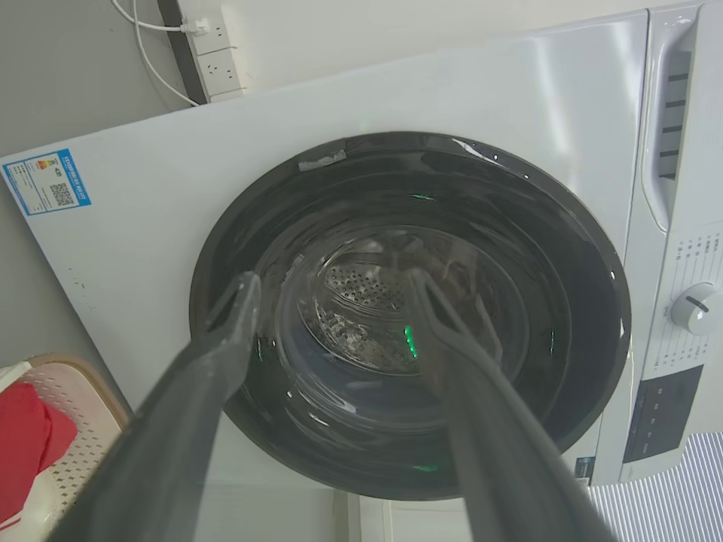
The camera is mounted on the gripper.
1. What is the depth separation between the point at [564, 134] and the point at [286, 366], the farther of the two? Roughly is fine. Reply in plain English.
Relative to the point at [564, 134], the point at [286, 366] is further back by 150 mm.
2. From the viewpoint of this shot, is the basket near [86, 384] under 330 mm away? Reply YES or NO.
NO
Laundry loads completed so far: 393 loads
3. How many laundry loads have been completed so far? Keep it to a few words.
393 loads
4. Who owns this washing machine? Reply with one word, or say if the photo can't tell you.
unknown
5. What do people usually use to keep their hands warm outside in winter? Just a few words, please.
gloves or mittens
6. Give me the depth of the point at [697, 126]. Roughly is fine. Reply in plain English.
The point at [697, 126] appears at a camera distance of 355 mm.
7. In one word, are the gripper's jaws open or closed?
open
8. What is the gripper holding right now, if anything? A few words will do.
nothing at all
